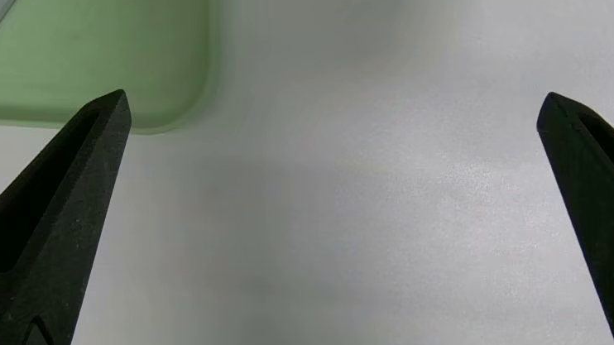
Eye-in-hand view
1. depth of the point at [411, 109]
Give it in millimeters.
229 mm
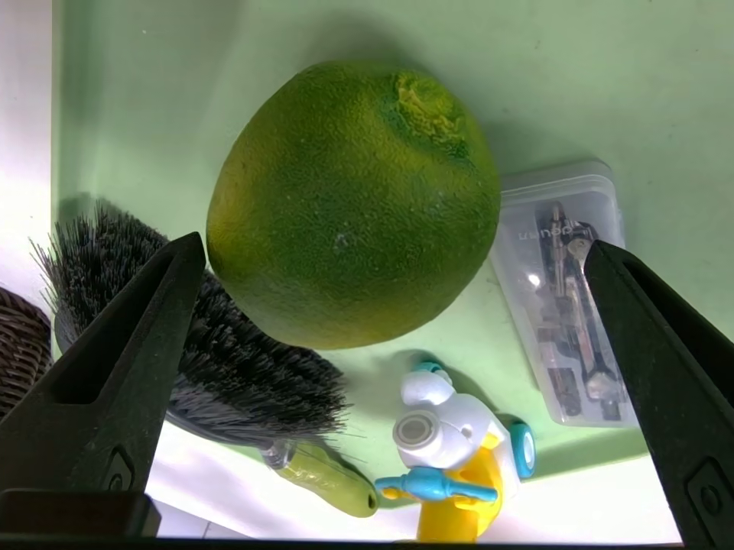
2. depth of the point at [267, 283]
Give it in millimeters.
101 mm
